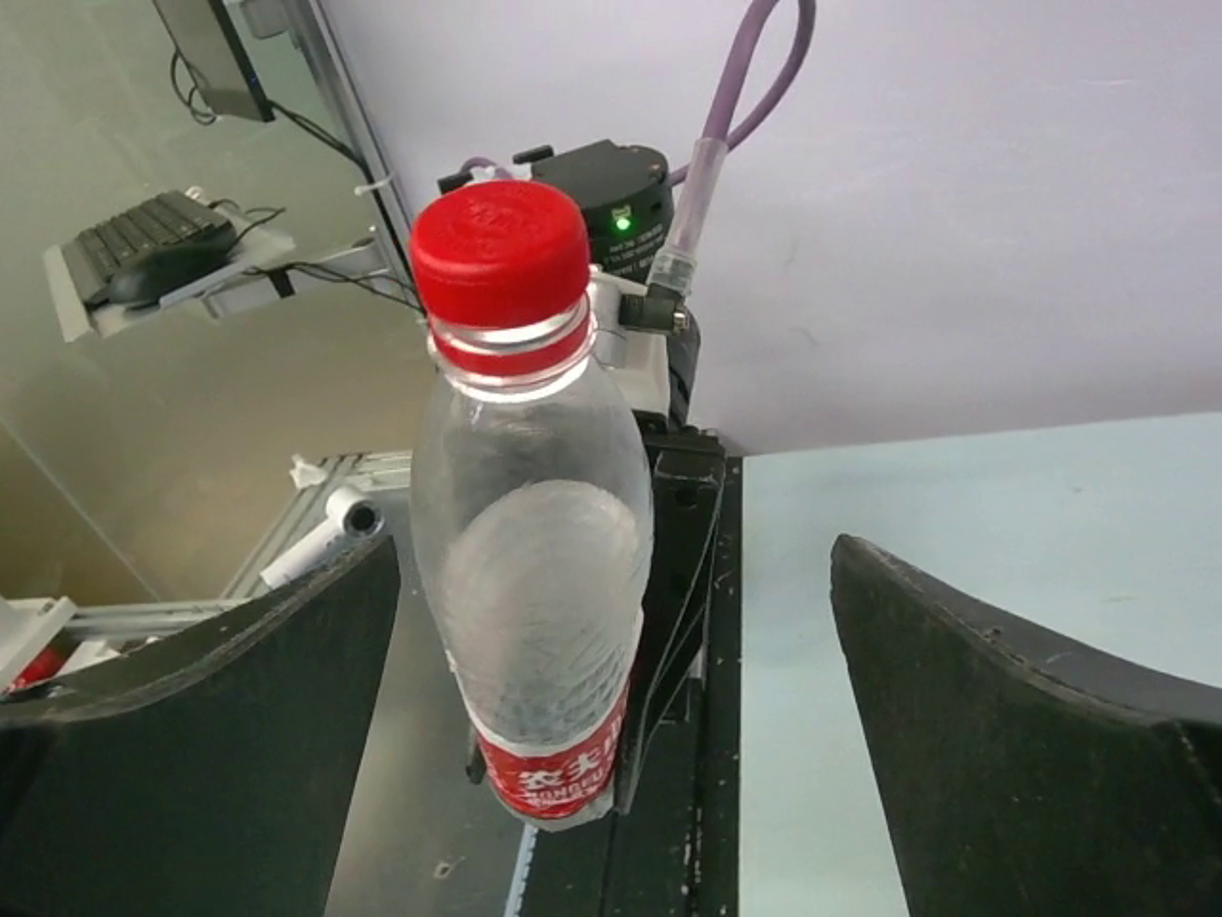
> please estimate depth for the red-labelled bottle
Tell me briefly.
162 millimeters.
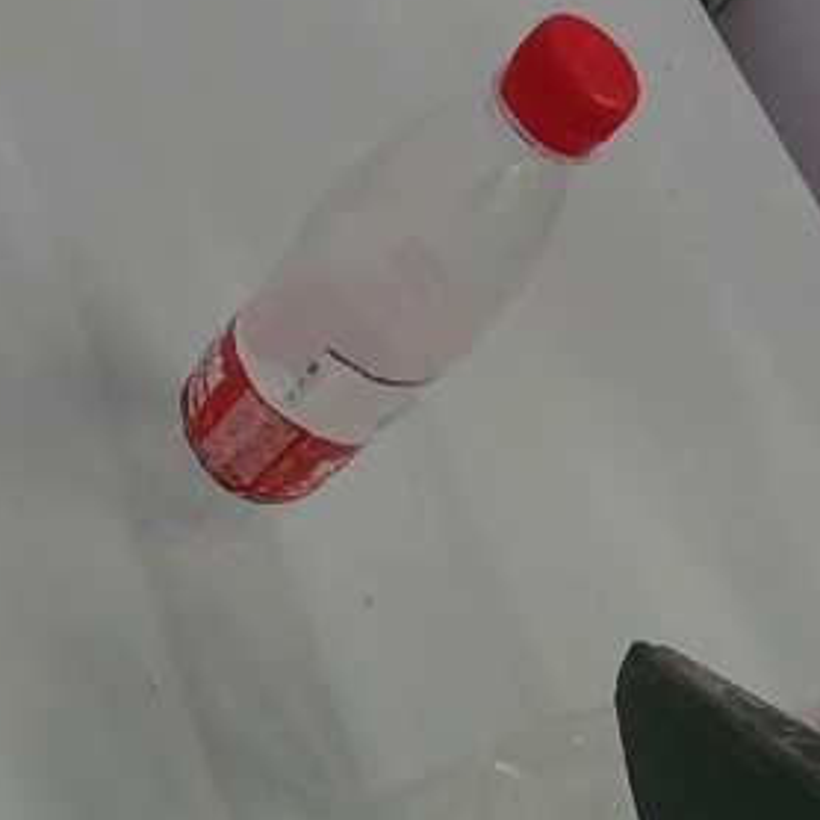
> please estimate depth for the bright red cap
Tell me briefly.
277 millimeters.
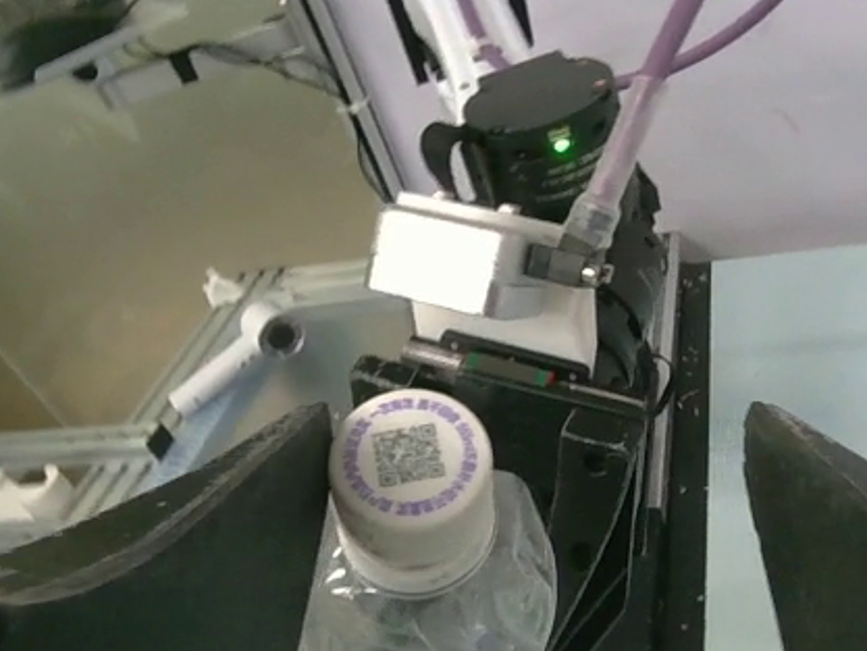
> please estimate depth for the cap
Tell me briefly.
134 millimeters.
